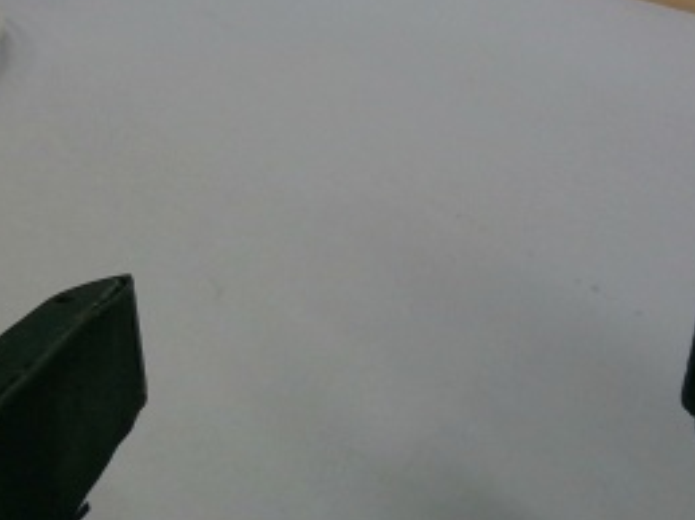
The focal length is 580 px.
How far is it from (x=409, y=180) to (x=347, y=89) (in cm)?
6.9

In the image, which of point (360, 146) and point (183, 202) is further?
point (360, 146)

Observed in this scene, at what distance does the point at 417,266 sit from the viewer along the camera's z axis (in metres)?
0.185

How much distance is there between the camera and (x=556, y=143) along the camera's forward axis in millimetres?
232

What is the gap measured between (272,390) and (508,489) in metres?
0.063

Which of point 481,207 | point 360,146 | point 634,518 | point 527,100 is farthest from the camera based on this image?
point 527,100

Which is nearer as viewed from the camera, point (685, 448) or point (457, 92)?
point (685, 448)

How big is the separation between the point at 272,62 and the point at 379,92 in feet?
0.186

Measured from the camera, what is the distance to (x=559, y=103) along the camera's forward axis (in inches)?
9.98

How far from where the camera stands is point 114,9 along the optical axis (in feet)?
1.054

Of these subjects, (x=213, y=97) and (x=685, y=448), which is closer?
(x=685, y=448)

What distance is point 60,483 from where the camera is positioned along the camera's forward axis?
2.80 inches

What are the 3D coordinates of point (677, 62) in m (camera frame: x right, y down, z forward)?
(0.161, -0.096, 0.280)

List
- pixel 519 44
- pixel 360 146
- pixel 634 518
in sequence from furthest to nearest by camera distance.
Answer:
pixel 519 44
pixel 360 146
pixel 634 518

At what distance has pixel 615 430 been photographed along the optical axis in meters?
0.145

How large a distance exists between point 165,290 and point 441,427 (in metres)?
0.092

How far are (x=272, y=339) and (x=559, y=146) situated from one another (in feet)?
0.466

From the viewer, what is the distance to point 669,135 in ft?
0.775

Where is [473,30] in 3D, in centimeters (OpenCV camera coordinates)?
(6.6, -12.0, 30.2)

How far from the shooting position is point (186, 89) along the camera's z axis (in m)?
0.261

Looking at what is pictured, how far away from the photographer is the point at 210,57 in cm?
28.2

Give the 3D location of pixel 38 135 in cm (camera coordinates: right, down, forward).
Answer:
(-12.5, -5.1, 23.6)

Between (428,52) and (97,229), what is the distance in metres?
0.178
